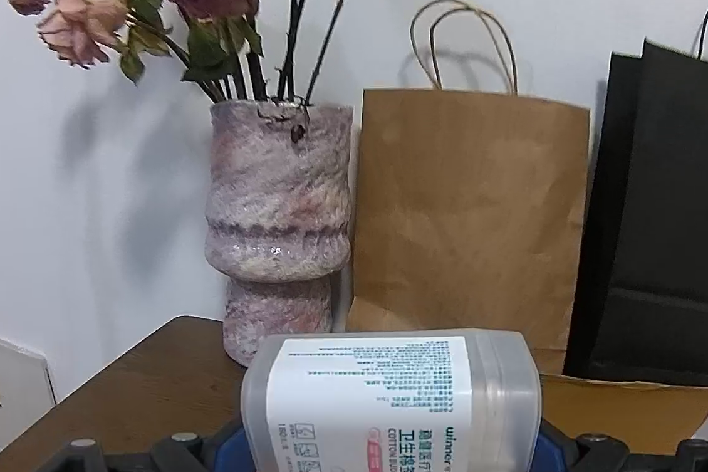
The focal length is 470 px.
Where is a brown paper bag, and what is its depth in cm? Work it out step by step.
Pixel: (472, 183)
Opposite edges: (358, 173), (584, 194)
Size in pixels = √((584 - 358)² + (194 - 173)²) = 227 px
True size ≈ 20.5 cm
Distance from the camera = focal length × true size / size in pixels = 470 × 20.5 / 227 = 42.4 cm
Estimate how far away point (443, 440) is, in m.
0.111
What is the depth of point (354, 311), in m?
0.453
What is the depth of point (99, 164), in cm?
51.8
